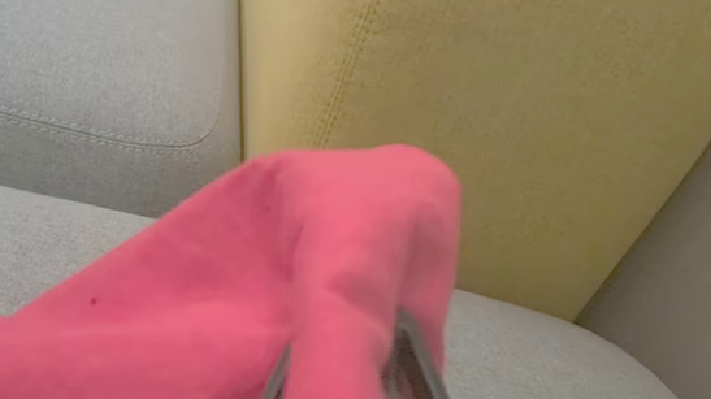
Looking at this photo, what's the depth of the spot at pixel [411, 48] (cm)?
41.4
Which one is deeper in the image, the spot at pixel [85, 109] or the spot at pixel [523, 33]?
spot at pixel [85, 109]
Estimate the camera's range to the spot at pixel [534, 251]. (in cm)
50.4
The spot at pixel [241, 13] or the spot at pixel [226, 205], farther from camera?
spot at pixel [241, 13]
